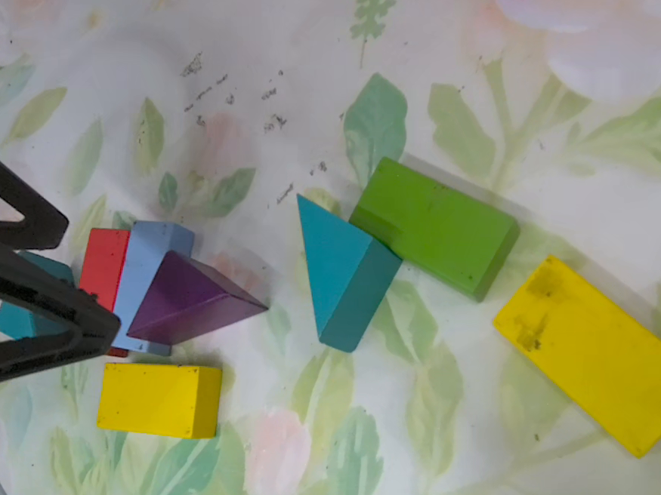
- the green rectangle located at [435, 226] real width: 2.9 cm.
